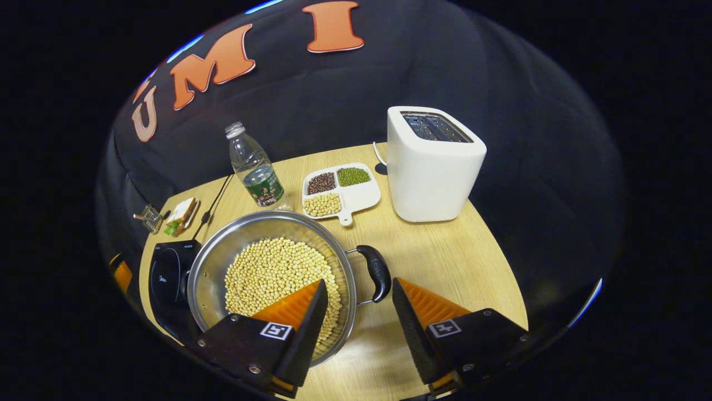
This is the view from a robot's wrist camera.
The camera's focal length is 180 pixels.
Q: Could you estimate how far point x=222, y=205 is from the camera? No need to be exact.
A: Measured from the camera, point x=222, y=205 is 41 cm away.
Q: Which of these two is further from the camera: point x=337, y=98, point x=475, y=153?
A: Looking at point x=337, y=98 and point x=475, y=153, the one further back is point x=337, y=98.
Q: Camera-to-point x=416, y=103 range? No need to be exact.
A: From where the picture was taken, point x=416, y=103 is about 45 cm away.
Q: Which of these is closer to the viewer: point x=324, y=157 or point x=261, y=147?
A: Of point x=324, y=157 and point x=261, y=147, the lower depth value goes to point x=261, y=147.
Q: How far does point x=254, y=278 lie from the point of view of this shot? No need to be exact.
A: From the lens, point x=254, y=278 is about 25 cm away.
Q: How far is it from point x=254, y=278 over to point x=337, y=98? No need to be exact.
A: Straight-line distance, point x=254, y=278 to point x=337, y=98: 54 cm.
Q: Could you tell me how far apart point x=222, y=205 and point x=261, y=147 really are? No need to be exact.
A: The distance from point x=222, y=205 to point x=261, y=147 is 28 cm.
